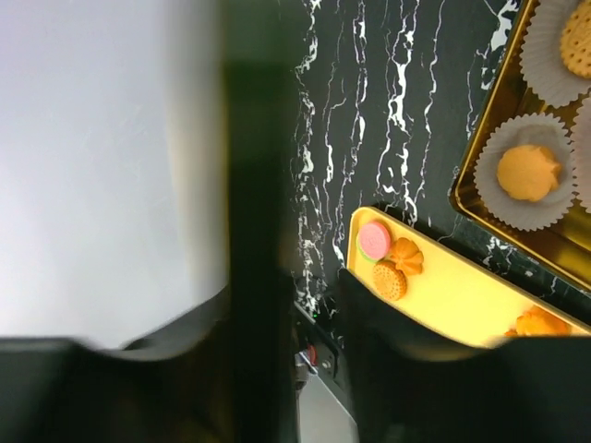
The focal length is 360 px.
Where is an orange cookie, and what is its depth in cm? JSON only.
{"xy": [389, 279], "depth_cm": 42.7}
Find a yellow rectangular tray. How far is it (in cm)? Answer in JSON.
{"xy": [560, 246], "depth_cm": 23.9}
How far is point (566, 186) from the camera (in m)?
0.230
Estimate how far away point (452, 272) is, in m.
0.358
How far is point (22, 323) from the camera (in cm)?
70.8
